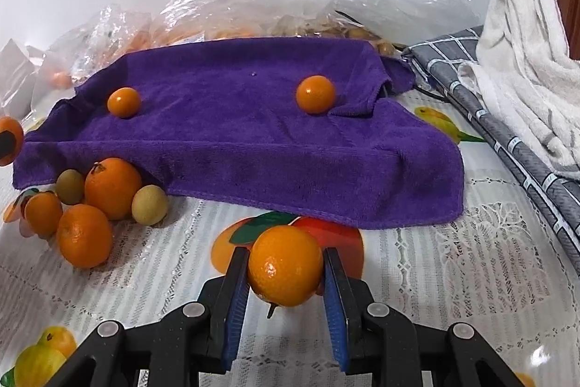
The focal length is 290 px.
Q1. If objects in the photo were listed from top to bottom, which of the small yellow fruit at column 149, row 210 or the smaller orange fruit at column 314, row 94 would come earlier?
A1. The smaller orange fruit.

Q2. To shift a digital zoom from framing the small yellow fruit at column 149, row 210 to framing the smaller orange fruit at column 314, row 94, which horizontal direction must the view pan in the image, right or left?
A2. Right.

Q3. Someone behind the camera is looking at the smaller orange fruit at column 314, row 94. Which way should they turn their head to see the small yellow fruit at column 149, row 210, left or right?
A3. Left.

